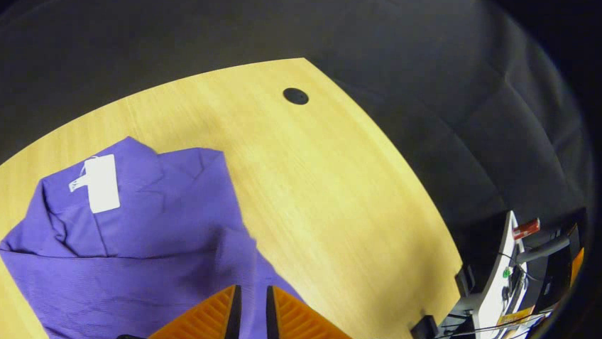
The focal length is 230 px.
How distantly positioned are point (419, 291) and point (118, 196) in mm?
488

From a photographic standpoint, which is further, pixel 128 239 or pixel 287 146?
pixel 287 146

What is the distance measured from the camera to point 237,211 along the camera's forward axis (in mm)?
251

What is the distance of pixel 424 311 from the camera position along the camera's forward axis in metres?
0.288

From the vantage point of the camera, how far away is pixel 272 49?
0.429m

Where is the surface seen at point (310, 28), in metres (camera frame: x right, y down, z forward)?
(0.041, -0.347, 0.407)

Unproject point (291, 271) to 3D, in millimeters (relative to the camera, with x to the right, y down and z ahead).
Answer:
(-7, 137, 245)

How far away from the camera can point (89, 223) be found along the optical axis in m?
0.179

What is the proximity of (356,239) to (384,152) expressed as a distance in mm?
201

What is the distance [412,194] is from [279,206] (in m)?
0.260

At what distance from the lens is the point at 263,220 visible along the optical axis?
265 millimetres

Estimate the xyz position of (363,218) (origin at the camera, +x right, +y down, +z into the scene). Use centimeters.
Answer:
(9.4, 7.8, 32.0)

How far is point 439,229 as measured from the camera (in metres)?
0.380

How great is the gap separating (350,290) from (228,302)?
21.8cm

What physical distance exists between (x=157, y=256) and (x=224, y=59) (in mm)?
409

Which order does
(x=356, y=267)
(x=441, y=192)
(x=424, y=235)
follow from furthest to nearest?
(x=441, y=192), (x=424, y=235), (x=356, y=267)

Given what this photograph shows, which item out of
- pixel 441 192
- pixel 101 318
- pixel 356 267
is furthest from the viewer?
pixel 441 192

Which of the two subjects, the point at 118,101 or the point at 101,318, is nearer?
the point at 101,318

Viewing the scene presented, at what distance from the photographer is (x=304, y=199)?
0.983 ft

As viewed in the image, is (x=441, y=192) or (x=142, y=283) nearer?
(x=142, y=283)

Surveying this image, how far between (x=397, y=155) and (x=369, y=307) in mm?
308

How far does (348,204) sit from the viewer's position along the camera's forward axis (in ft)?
1.054

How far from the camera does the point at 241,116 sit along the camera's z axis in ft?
1.109
